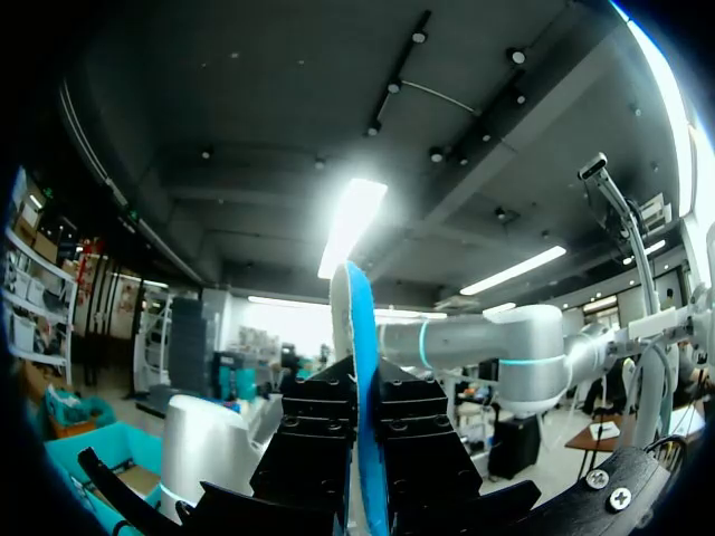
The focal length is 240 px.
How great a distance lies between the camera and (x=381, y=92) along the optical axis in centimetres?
157.5

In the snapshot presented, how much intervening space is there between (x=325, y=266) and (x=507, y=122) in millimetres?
2918

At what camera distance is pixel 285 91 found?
154.3 centimetres

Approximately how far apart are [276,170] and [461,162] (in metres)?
2.150

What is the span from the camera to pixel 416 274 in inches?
214.33

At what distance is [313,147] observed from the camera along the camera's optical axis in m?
2.261

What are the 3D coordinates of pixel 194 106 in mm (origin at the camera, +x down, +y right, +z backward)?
(-1738, -1748, -1473)

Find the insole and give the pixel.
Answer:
[358, 324]

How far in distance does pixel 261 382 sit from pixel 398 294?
4.112 meters

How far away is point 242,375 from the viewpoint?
159.8cm

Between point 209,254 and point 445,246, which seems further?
point 209,254

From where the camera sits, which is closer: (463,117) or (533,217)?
(463,117)

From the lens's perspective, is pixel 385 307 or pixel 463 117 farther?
pixel 385 307

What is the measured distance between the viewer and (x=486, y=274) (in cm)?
506.3

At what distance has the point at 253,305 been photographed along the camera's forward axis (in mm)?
5855

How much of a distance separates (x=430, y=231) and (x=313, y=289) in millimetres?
3576

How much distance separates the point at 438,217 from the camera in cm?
285.1

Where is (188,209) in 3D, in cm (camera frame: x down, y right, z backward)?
(-118.7, -318.2, -327.4)
